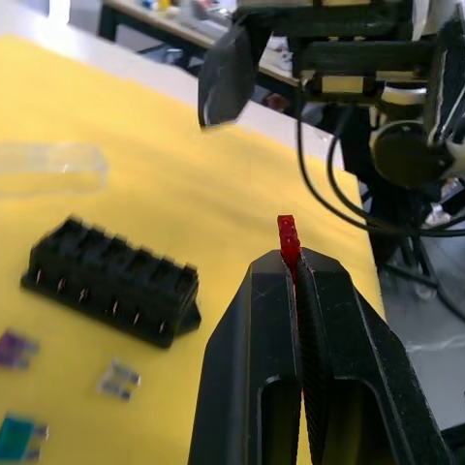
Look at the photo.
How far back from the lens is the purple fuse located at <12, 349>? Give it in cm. About 19.5 centimeters.
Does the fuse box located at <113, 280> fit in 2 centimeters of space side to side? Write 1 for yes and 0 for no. 0
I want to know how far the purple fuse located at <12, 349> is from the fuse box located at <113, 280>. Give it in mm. About 60 millimeters.
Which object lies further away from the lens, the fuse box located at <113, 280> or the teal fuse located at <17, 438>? The fuse box.
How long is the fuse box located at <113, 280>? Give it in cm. About 10.8 centimeters.
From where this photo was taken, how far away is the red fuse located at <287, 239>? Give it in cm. About 9.5 centimeters.
